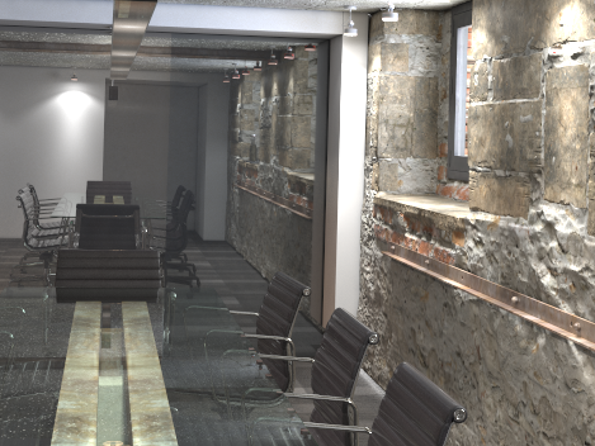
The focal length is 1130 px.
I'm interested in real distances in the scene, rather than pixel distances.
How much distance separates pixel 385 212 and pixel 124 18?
13.7ft

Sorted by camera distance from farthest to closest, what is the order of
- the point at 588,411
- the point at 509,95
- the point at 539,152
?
the point at 509,95
the point at 539,152
the point at 588,411

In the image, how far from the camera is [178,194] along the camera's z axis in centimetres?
697

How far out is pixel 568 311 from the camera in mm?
3792

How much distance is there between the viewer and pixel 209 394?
10.0ft

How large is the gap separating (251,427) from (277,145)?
4415mm

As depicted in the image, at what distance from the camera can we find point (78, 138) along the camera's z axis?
6.87 m

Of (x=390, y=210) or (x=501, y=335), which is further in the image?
(x=390, y=210)

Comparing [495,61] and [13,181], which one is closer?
[495,61]

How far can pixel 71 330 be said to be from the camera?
3.96 m

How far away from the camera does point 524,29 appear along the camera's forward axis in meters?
4.17

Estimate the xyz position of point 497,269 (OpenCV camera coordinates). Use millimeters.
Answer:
(788, 180, 4447)

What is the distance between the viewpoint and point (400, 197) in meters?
6.30

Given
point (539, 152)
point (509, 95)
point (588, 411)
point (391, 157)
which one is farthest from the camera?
point (391, 157)

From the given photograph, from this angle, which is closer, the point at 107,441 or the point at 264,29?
the point at 107,441

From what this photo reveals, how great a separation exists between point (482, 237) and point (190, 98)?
2.83 m

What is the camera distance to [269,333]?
4.47 m

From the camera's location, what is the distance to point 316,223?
7132 millimetres

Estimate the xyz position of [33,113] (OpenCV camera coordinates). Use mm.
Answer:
(-1600, -667, 6810)

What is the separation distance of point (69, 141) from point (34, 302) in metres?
2.47

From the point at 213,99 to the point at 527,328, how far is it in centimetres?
332

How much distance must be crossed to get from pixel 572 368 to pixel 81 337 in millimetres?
1632

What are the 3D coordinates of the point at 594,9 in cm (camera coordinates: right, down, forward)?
(96, -69, 356)
